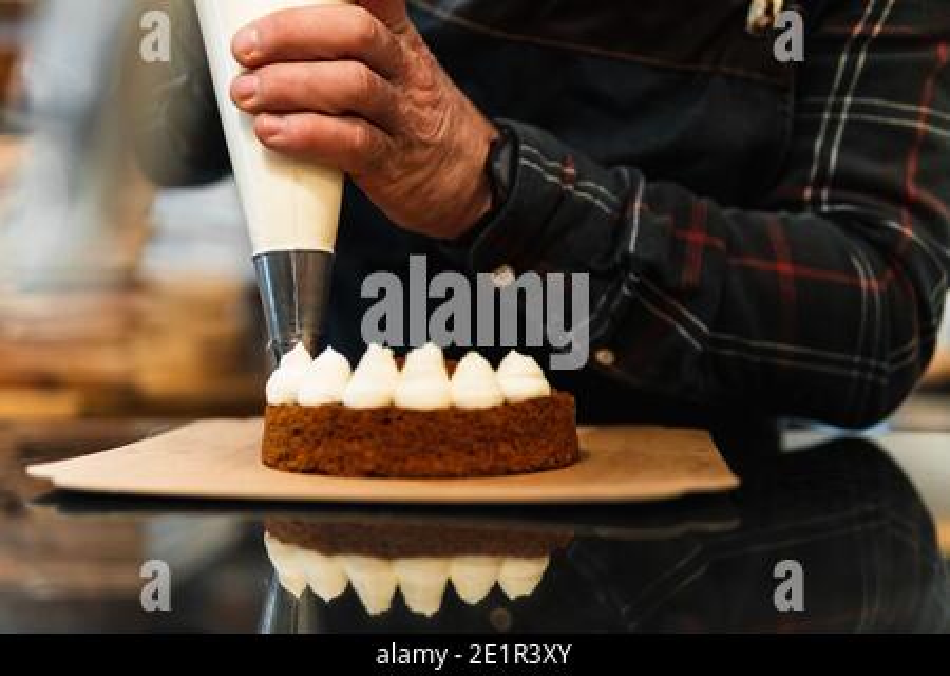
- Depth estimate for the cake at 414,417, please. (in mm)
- Maybe 885 millimetres.
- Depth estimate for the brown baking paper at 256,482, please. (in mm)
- Maybe 846 millimetres.
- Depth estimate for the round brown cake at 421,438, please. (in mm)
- Maybe 879 millimetres.
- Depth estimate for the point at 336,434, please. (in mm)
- Maybe 885 millimetres.
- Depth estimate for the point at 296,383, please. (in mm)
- Maybe 909 millimetres.
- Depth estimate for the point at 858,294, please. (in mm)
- Maybe 1132 millimetres.
